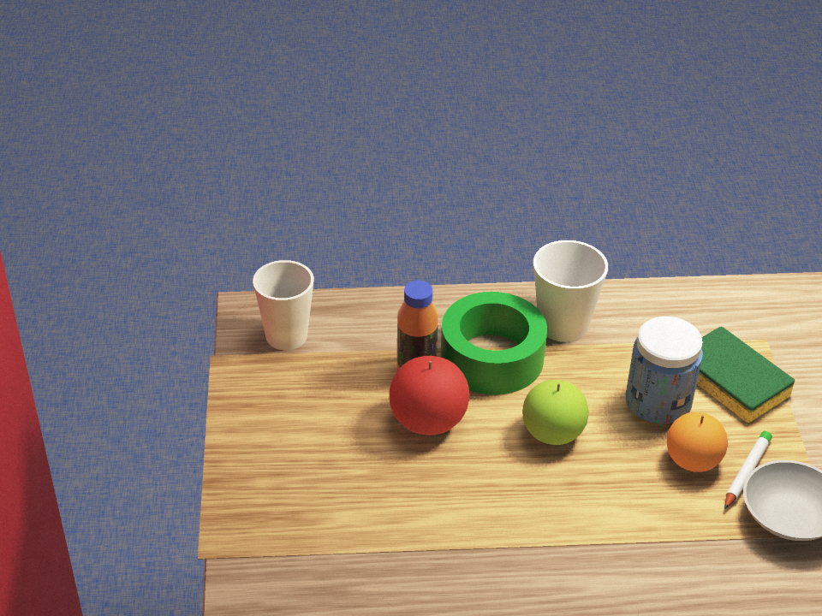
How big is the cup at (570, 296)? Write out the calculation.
Actual span ≈ 11.3 cm
Edges: (570, 240), (570, 341)
Span in the image = 341 − 240 = 101 px
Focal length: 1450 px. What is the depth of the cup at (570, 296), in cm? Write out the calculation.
Depth = focal length × actual span / span in the image = 1450 × 11.3 / 101 = 162.2 cm
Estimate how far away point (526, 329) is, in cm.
159.9
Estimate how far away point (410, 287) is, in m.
1.522
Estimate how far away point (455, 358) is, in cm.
156.0
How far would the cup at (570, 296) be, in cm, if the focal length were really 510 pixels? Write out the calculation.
Depth = focal length × actual span / span in the image = 510 × 11.3 / 101 = 57.1 cm
